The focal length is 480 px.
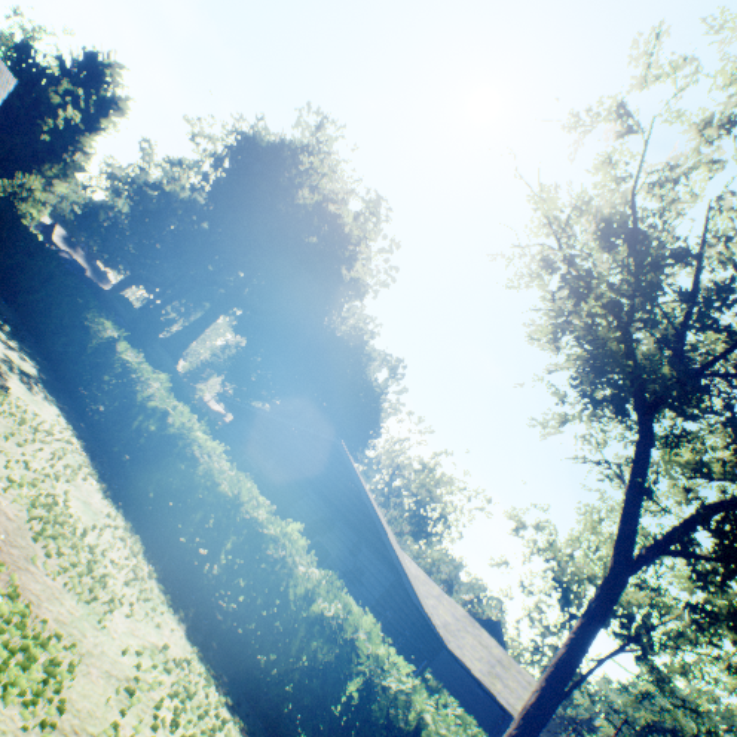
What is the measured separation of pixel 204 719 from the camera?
6.40 metres

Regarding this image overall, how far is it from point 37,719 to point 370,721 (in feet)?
19.5

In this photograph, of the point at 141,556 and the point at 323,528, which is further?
the point at 323,528

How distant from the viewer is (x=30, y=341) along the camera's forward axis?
15104 mm

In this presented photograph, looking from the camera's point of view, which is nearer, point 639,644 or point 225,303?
point 639,644

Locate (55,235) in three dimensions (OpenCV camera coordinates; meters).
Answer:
(-49.12, -20.78, 70.49)

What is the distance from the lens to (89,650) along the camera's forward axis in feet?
17.3

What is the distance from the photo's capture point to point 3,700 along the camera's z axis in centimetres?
373

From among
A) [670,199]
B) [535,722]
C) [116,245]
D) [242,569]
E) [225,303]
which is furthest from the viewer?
[116,245]

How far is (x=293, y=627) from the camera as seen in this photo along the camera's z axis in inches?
354

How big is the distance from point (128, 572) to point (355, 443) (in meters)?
52.5

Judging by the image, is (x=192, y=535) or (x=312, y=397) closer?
(x=192, y=535)

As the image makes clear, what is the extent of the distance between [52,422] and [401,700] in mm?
9332

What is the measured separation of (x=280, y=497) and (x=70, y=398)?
8.61 metres

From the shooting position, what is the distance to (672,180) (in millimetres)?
14941

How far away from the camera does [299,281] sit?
156 ft

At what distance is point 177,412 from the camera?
515 inches

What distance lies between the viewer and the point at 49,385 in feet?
42.1

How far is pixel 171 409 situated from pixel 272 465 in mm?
7519

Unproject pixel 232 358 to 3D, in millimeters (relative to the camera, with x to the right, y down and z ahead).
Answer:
(-18610, -1288, 62858)

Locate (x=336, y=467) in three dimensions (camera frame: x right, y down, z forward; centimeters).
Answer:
(-138, 399, 1915)

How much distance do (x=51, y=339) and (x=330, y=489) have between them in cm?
1138

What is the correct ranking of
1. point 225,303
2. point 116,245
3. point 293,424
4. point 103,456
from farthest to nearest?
point 116,245 → point 225,303 → point 293,424 → point 103,456
